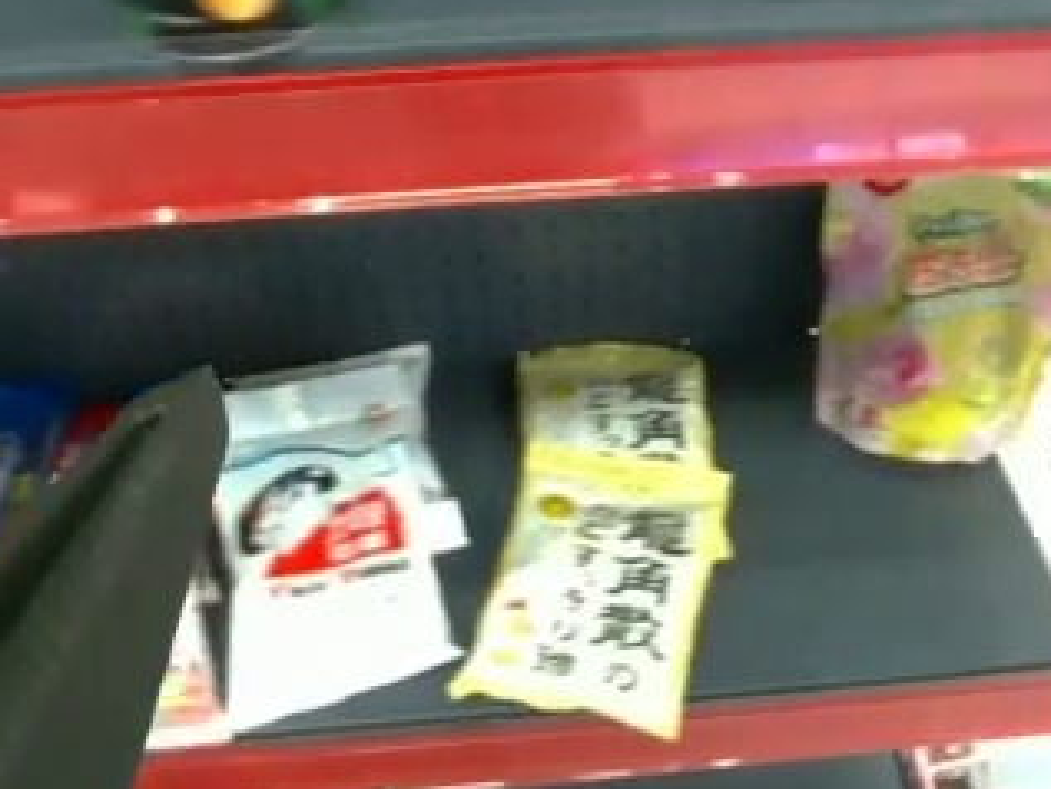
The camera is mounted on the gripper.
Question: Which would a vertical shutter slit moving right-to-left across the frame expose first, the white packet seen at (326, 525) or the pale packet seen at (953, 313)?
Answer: the pale packet

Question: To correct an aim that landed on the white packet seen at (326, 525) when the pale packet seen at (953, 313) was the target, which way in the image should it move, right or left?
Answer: right

